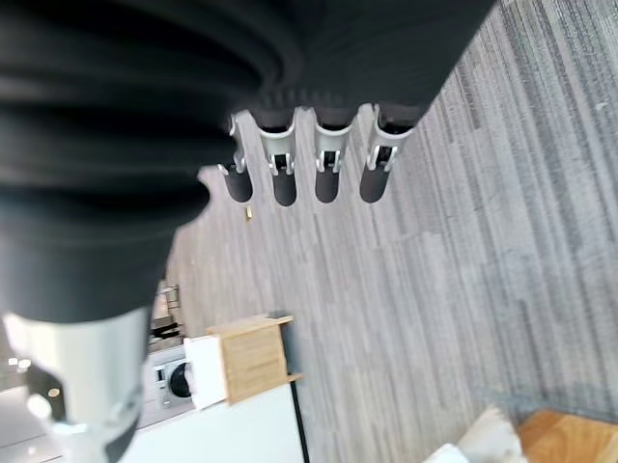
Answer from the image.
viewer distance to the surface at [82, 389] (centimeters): 6.6
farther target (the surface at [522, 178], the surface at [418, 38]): surface at [522, 178]
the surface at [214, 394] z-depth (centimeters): 148.9
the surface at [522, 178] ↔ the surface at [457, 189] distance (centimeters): 14.3
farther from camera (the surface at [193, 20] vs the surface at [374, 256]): surface at [374, 256]
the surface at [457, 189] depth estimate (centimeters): 74.8
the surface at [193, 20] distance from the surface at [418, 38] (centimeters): 4.8
